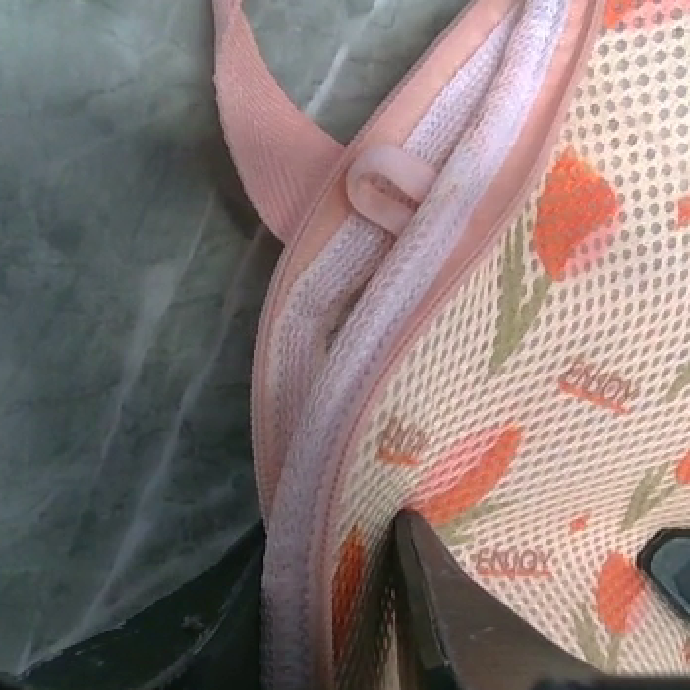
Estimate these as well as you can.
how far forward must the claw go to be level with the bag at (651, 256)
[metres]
0.041 m
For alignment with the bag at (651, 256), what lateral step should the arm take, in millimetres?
59 mm to the right
